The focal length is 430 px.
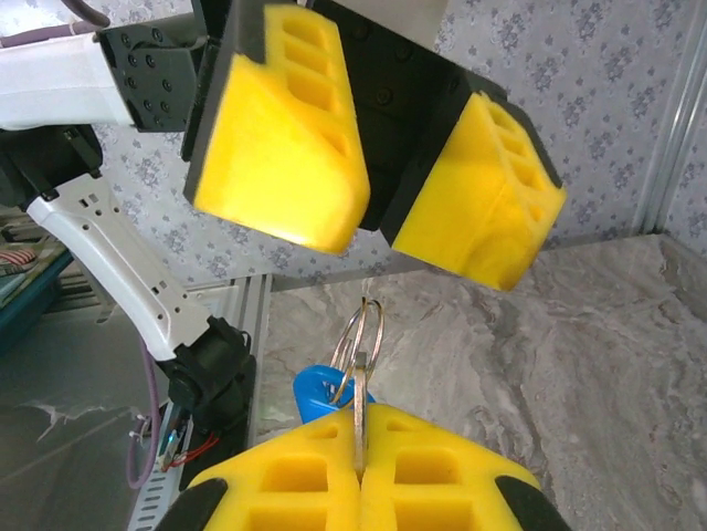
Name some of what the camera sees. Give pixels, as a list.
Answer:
- metal keyring [371, 328]
- small blue key [320, 391]

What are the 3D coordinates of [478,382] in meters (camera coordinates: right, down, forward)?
(0.161, 0.151, 0.558)

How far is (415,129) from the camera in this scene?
154mm

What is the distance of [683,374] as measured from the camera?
530 mm

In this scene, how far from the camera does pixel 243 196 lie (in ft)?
0.282

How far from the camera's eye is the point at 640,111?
2.330 feet

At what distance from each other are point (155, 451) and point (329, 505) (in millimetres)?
548

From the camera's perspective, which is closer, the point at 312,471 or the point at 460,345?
the point at 312,471

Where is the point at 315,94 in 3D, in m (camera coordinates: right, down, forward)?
(-0.008, -0.036, 0.090)

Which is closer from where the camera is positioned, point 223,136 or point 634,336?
point 223,136

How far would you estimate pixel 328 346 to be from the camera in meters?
0.644

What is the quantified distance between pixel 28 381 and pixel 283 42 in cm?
77.4

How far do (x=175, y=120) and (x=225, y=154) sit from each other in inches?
7.24

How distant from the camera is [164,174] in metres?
0.698

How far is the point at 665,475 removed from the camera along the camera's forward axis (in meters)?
0.436

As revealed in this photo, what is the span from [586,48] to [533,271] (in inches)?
13.90

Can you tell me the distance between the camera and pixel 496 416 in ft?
1.682

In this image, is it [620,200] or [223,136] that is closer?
[223,136]
